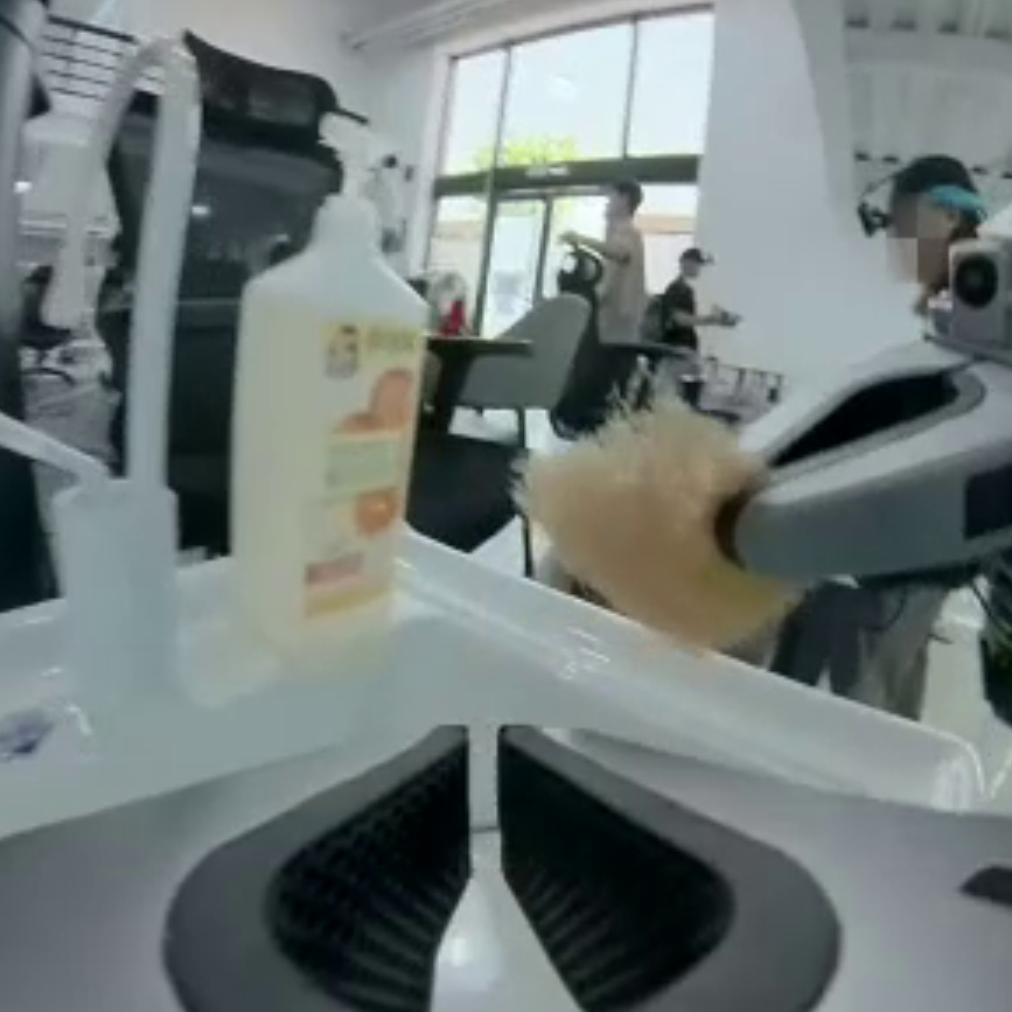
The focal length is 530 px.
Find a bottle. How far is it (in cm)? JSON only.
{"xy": [327, 323], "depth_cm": 26.4}
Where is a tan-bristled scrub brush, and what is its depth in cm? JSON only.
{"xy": [632, 506], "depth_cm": 13.5}
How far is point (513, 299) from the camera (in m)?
5.80
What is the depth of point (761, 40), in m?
3.47
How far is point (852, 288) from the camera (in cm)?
353.5
